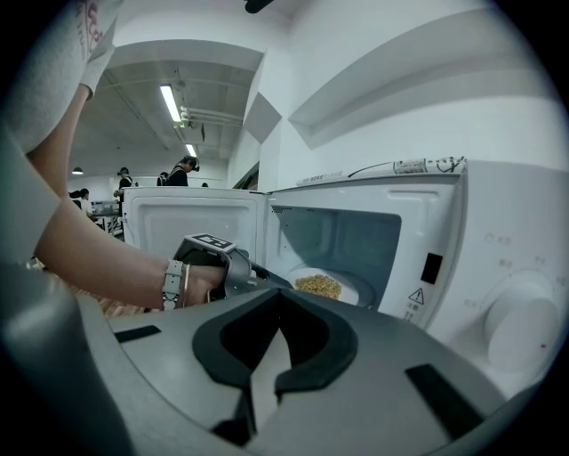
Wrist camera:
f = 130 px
Find the food. Give the pixel, then the depth in m. (Use not visible if it's out of view.)
Answer:
<318, 284>, 0.279 metres
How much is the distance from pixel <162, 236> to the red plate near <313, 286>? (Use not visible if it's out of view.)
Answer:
not visible
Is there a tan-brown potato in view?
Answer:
no
If I'm looking through this camera, how far away is pixel <297, 139>?
Answer:
0.677 metres
Point to a door, then give the depth in m. (Use not visible if it's out of view.)
Answer:
<192, 218>, 0.273 metres
What depth does the camera see the plate at? (Use not visible if it's out of view.)
Answer:
0.247 metres
